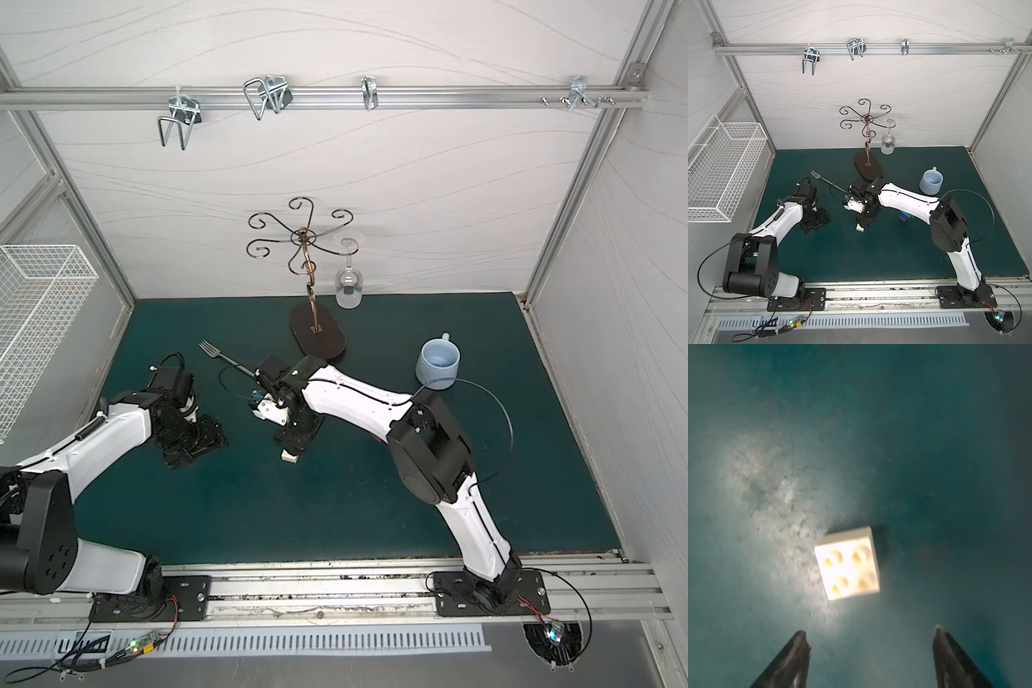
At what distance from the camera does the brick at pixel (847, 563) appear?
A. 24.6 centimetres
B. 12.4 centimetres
B

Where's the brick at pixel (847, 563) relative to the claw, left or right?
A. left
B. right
A

